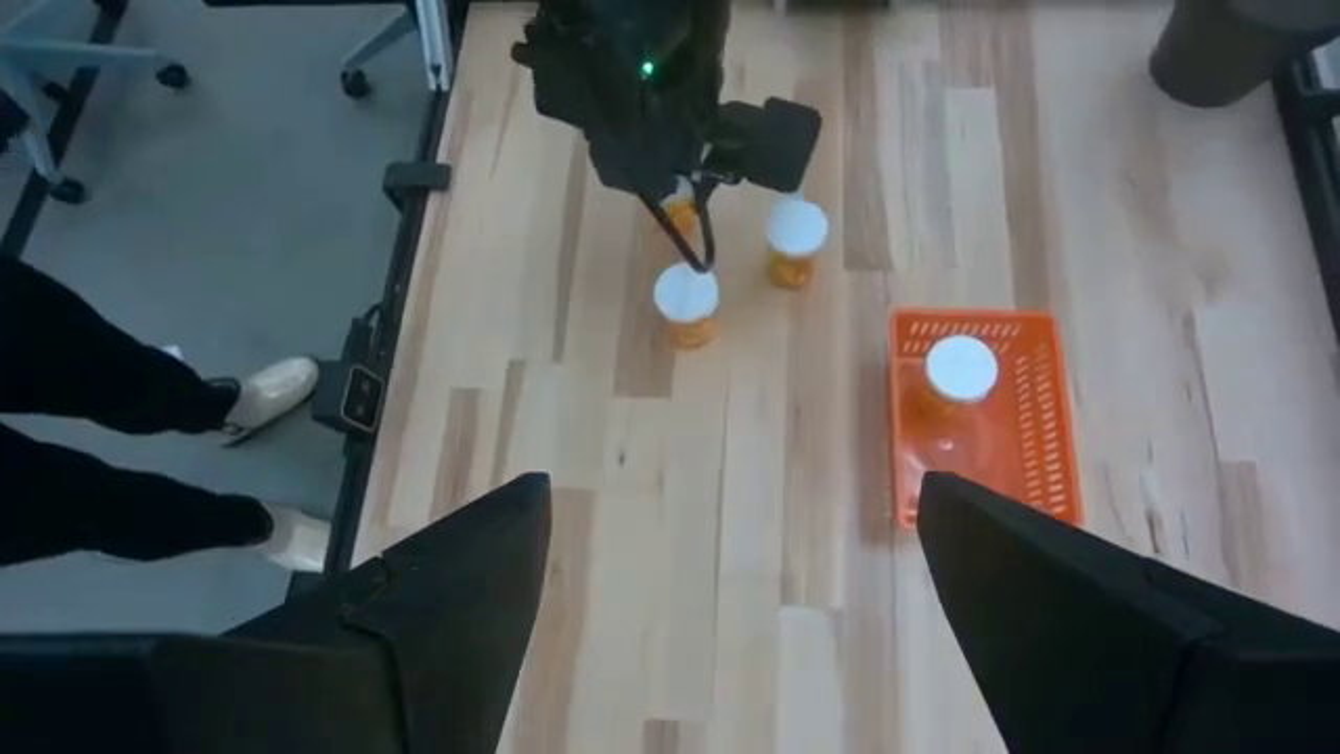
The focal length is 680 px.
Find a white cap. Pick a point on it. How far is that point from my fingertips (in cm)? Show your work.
Where the fingertips would meet: pixel (738, 496), depth ≈ 10.9 cm
White cap: pixel (959, 359), depth ≈ 44.5 cm
Forward = object depth - fingertip depth = 44.5 - 10.9 = 33.6 cm
Right of the fingertips ≈ 17.8 cm
Down from the fingertips ≈ -3.2 cm
Straight-line distance = sqrt(forward^2 + right^2 + down^2) = sqrt(33.6^2 + 17.8^2 + (-3.2)^2) = 38.2 cm
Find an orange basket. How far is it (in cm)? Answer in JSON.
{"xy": [1008, 449], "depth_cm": 48.8}
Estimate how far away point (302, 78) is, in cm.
176.7
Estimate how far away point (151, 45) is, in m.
1.847
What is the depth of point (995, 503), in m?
0.090
